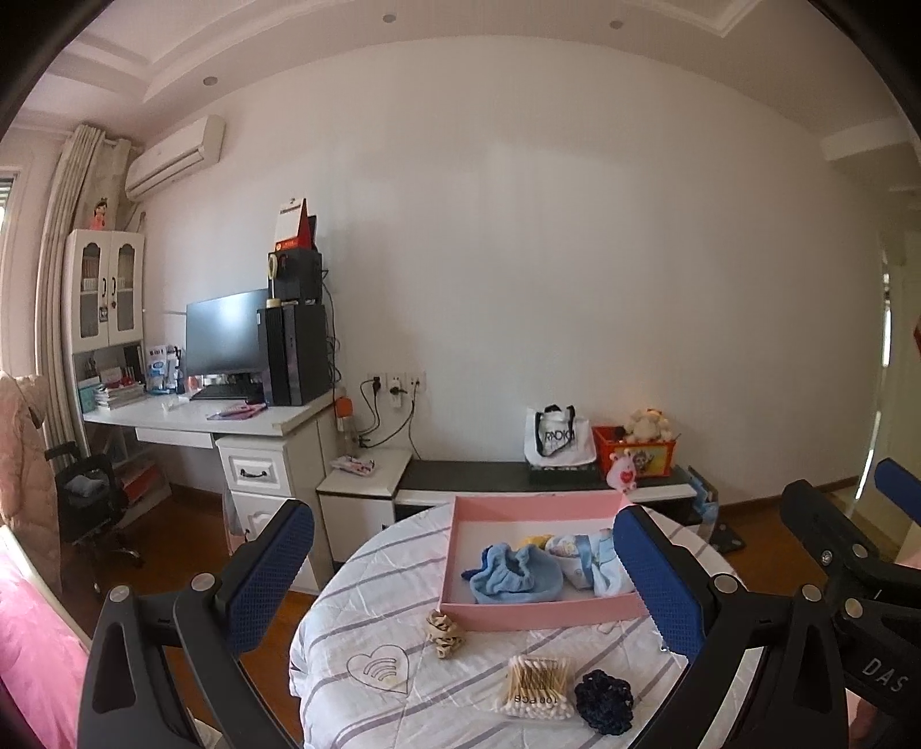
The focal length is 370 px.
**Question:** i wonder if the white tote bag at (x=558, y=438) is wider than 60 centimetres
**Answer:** no

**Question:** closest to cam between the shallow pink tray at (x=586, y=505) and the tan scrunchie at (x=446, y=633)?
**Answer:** the tan scrunchie

